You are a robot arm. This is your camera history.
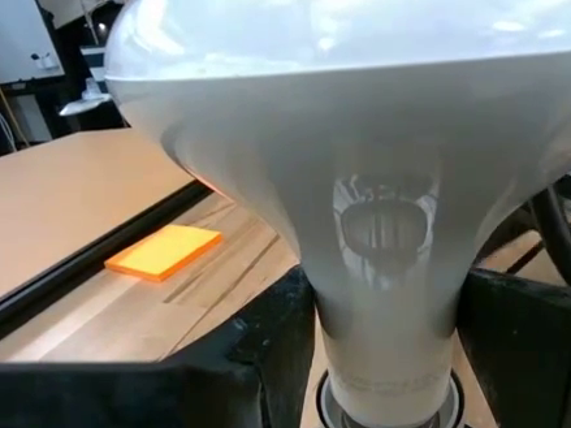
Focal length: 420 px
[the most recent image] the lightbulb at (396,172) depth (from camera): 6.4 cm
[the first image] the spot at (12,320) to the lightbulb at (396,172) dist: 36.3 cm
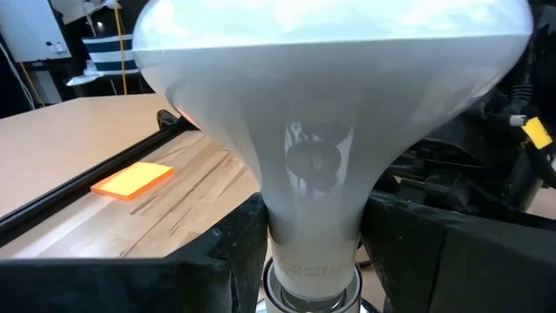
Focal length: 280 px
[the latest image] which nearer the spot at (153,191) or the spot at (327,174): the spot at (327,174)
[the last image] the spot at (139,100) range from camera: 88.6 cm
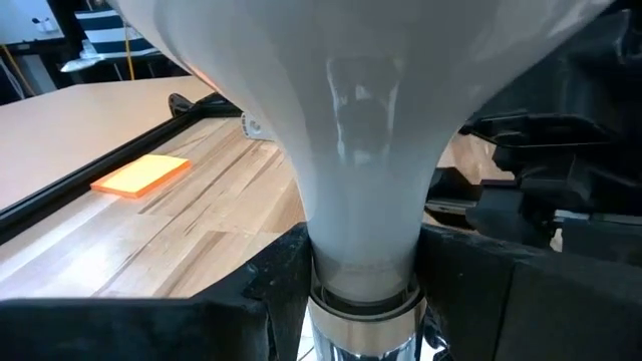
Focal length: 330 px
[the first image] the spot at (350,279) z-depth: 8.7 cm
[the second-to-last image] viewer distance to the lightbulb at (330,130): 6.4 cm
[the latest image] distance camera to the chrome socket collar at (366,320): 9.3 cm
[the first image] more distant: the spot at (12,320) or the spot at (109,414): the spot at (12,320)
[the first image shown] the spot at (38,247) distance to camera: 48.2 cm
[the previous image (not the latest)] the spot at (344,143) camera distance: 6.7 cm
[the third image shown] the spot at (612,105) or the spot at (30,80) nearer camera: the spot at (612,105)
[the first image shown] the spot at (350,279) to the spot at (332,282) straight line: 0.5 cm
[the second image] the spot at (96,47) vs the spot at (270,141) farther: the spot at (96,47)
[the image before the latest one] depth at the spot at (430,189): 17.5 cm
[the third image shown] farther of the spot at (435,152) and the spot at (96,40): the spot at (96,40)
